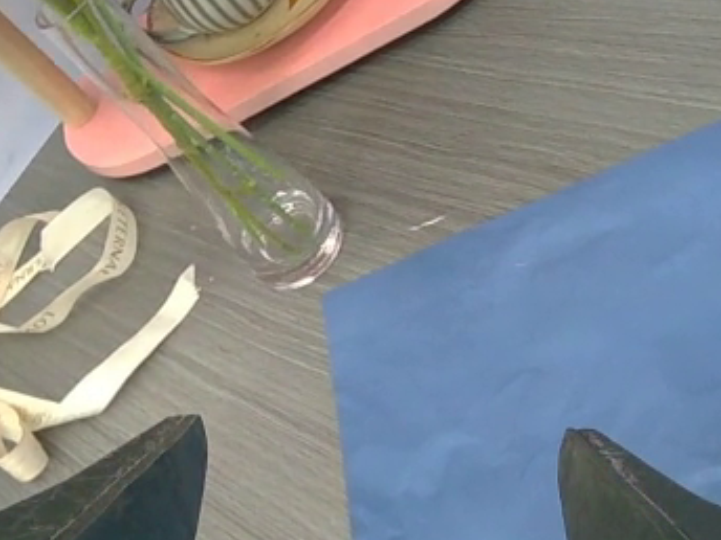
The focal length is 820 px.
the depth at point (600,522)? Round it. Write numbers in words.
Twelve centimetres.

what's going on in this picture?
a gripper's two dark jaws are over a grey wood-look surface with various craft-like items and a pink stand on it.

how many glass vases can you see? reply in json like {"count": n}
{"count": 1}

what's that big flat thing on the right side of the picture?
it's a blue sheet that looks like paper, slightly creased.

